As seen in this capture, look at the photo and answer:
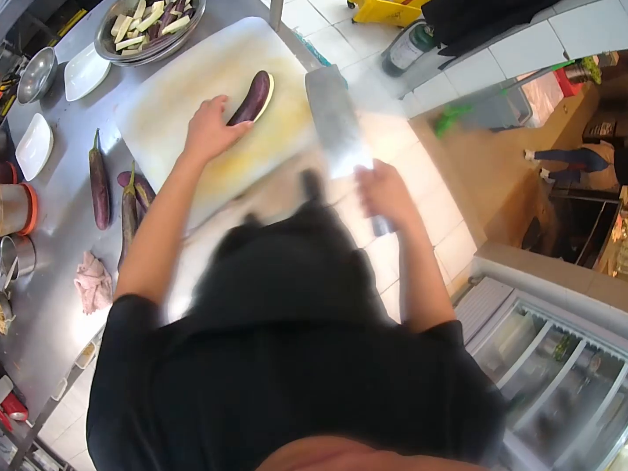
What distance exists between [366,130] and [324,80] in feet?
3.37

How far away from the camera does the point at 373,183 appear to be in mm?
396

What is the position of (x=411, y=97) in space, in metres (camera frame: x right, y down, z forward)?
(0.532, -0.770, 1.282)

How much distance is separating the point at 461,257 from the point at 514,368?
861 mm

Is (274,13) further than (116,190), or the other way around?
(116,190)

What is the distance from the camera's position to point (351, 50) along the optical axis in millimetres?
1339

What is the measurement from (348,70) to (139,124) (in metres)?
1.17

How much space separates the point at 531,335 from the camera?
1139 mm

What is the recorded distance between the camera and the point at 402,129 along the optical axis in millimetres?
1442

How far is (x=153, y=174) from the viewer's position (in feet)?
1.54

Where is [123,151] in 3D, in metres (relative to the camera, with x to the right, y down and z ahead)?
(-0.414, -0.185, 0.457)

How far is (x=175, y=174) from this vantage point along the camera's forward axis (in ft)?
1.20

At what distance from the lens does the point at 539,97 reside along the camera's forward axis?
1195mm

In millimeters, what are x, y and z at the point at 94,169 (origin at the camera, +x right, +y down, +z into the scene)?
(-476, -147, 428)

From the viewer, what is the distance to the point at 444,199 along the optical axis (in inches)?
61.21

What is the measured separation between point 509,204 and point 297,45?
2.15m

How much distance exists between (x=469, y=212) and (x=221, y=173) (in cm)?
173.4

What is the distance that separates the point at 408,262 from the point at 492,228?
186.9 cm

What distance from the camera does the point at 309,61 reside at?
50.3 cm
